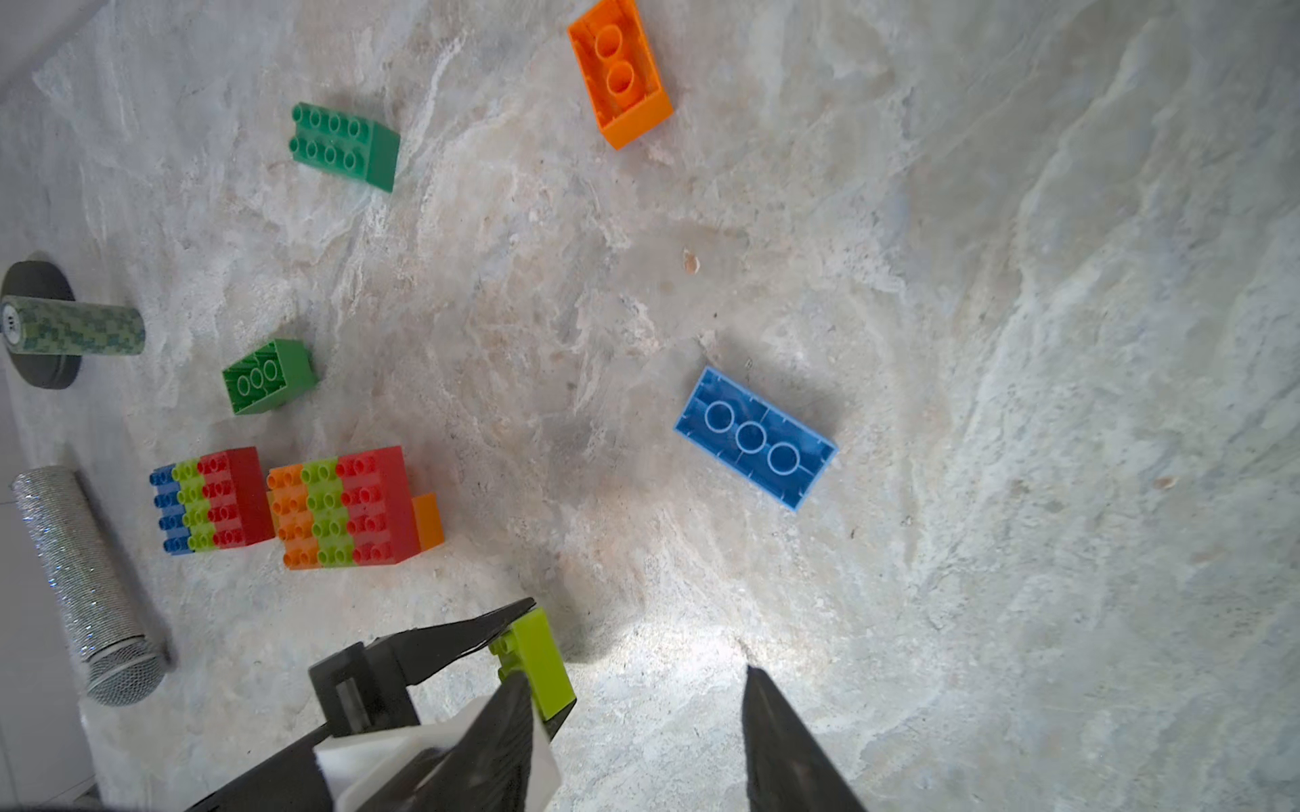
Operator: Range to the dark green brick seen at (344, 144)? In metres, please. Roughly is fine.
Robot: 0.28 metres
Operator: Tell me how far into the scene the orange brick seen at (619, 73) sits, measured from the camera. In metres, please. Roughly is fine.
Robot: 0.21 metres
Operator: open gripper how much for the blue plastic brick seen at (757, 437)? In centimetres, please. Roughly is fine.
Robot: 3 centimetres
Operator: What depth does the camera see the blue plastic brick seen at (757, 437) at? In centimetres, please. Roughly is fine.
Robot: 21 centimetres
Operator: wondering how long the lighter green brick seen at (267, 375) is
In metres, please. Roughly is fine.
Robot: 0.07 metres
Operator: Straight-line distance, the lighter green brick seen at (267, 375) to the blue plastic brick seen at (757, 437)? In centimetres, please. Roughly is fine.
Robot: 33 centimetres
